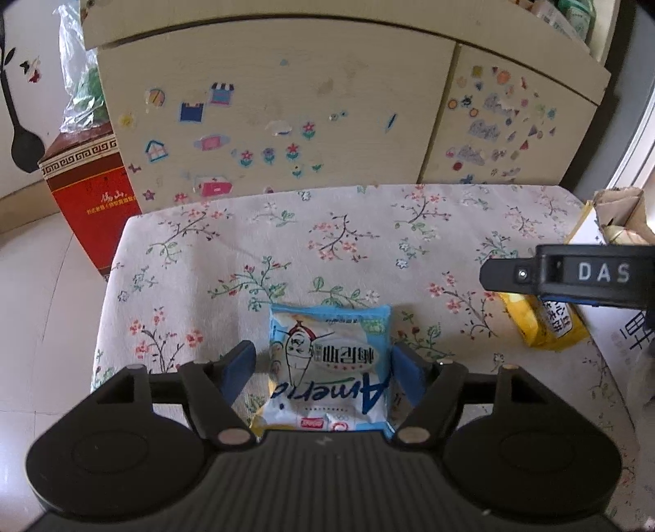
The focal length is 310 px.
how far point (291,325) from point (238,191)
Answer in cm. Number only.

15.5

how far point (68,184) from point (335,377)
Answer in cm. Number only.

47.1

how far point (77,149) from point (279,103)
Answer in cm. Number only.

33.5

